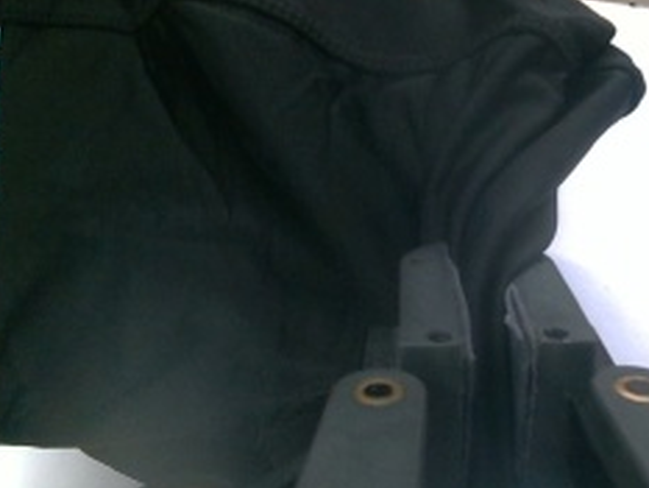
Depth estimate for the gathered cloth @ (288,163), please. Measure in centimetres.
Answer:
15.6cm
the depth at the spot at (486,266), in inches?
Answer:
4.2in
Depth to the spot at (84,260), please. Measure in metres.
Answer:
0.175m
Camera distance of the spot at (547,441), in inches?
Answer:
3.1in
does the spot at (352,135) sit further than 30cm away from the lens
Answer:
No
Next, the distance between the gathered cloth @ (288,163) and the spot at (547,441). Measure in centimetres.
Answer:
9.9cm
